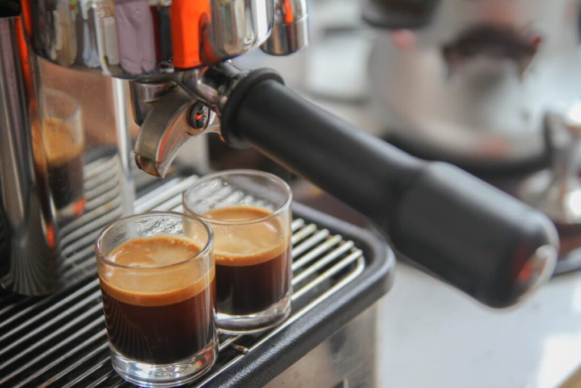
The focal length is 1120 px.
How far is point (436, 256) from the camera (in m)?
0.377
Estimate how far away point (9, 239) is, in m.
0.498
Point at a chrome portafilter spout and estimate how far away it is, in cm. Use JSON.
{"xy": [178, 112], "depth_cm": 42.4}
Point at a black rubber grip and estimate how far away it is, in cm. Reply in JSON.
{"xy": [403, 195], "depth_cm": 38.7}
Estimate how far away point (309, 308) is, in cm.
49.4
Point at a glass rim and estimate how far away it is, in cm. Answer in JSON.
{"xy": [147, 214], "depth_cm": 47.5}
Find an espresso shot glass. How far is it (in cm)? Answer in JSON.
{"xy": [247, 245], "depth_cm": 48.0}
